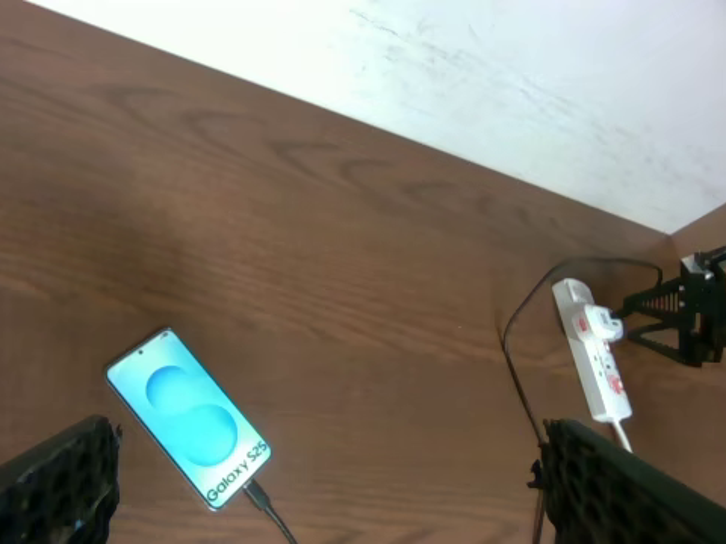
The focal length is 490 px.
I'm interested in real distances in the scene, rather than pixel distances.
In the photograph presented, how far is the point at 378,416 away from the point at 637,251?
0.713 m

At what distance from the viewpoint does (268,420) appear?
0.440 meters

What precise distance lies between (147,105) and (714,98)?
791mm

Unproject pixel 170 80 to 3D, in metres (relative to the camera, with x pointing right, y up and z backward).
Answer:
(-0.228, 0.226, -0.565)

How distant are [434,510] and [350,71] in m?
0.526

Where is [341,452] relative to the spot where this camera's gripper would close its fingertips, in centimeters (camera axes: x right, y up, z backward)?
(-1.4, -13.7, -36.7)

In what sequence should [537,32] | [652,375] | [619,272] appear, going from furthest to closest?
[619,272], [652,375], [537,32]

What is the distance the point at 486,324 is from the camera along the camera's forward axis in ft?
2.134

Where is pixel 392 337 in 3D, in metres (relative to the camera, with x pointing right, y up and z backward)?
(0.032, -0.074, -0.559)

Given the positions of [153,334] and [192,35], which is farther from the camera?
[192,35]

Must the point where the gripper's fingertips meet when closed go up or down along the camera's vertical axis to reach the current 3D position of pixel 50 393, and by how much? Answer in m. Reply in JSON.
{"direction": "down", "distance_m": 0.060}

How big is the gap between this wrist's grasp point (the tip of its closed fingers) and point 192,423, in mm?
342

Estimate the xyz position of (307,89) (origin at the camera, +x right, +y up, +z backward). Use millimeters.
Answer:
(-75, 245, -658)

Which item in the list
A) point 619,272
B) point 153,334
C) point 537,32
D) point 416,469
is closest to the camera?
point 153,334

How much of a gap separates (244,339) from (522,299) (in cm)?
42.2

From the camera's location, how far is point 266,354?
469 mm

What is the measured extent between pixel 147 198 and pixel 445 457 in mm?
406

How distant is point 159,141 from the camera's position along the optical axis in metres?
0.519

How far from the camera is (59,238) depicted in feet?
1.364

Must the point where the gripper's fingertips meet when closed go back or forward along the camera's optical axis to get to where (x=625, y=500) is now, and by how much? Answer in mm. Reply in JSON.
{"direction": "back", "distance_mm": 22}

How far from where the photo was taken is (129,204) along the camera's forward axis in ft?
1.527

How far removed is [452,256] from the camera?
68.0 cm

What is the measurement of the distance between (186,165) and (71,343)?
0.747 feet

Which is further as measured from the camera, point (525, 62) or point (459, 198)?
point (459, 198)

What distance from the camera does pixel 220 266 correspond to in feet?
1.594

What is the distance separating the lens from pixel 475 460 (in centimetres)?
53.9

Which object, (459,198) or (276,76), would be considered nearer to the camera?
(276,76)
